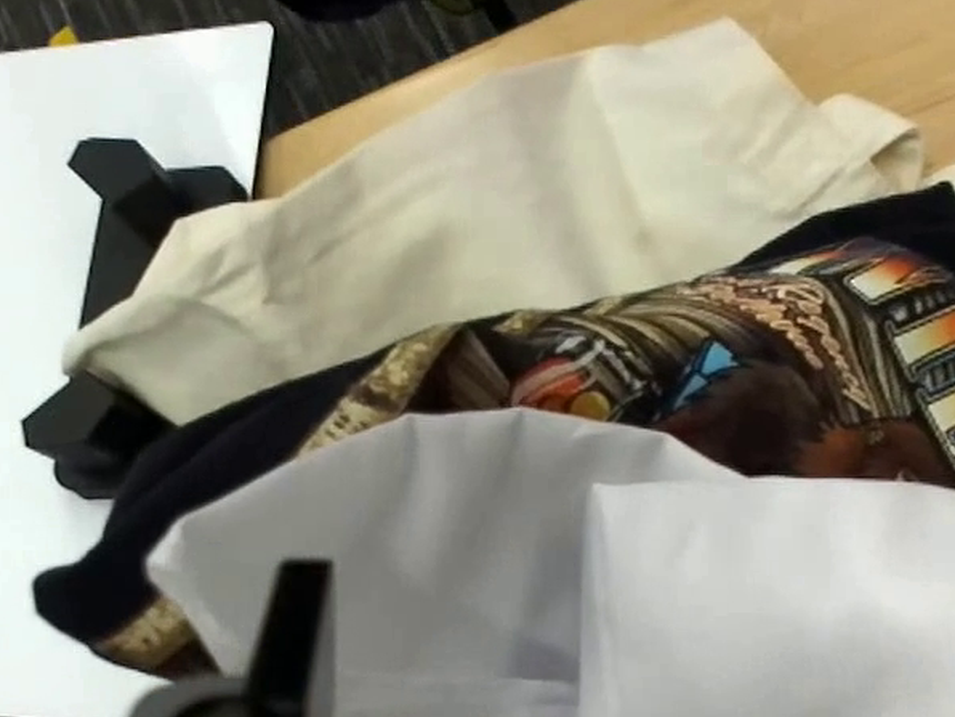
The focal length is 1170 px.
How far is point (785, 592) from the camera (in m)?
0.247
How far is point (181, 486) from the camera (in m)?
0.268
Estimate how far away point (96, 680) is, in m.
0.437
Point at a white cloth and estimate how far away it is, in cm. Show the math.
Location: (612, 167)
Edges: (100, 316), (858, 100)
Apparent span = sqrt((858 - 100)**2 + (316 - 100)**2) = 788 px
Physical span ~ 26.2 cm
Depth = focal length * physical span / apparent span = 1170 * 26.2 / 788 = 38.9 cm
